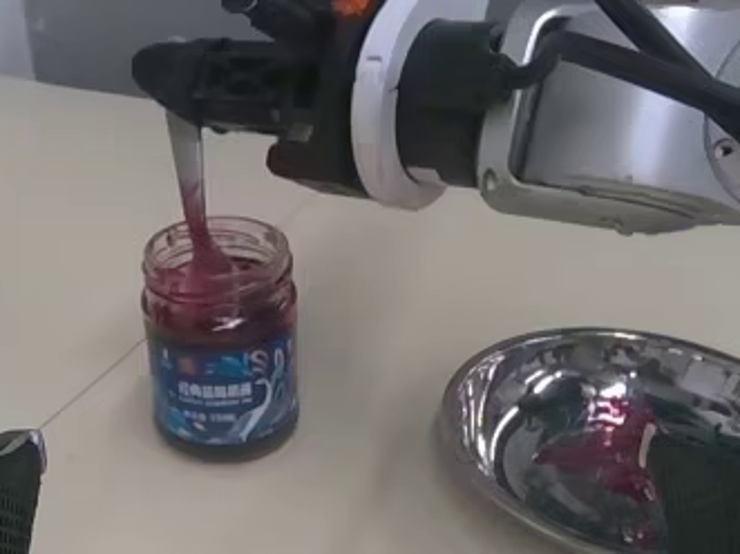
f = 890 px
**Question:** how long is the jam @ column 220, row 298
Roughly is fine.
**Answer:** 9 cm

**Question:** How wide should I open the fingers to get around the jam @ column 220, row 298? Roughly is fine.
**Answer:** 5 cm

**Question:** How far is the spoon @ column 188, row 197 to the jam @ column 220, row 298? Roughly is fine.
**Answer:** 6 cm

